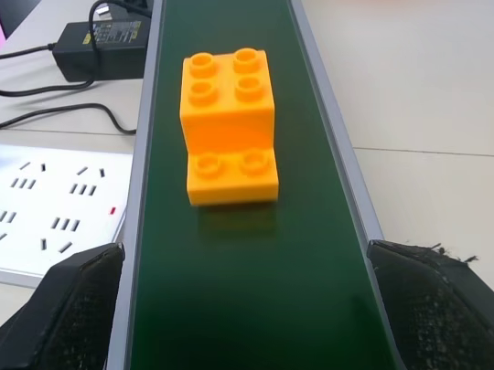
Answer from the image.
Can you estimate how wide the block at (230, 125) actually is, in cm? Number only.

3.2

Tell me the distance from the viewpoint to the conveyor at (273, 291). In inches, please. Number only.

4.5

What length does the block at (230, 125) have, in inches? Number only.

2.3

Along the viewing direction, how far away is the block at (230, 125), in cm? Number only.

12.7

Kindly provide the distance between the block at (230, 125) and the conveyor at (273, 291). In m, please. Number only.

0.059

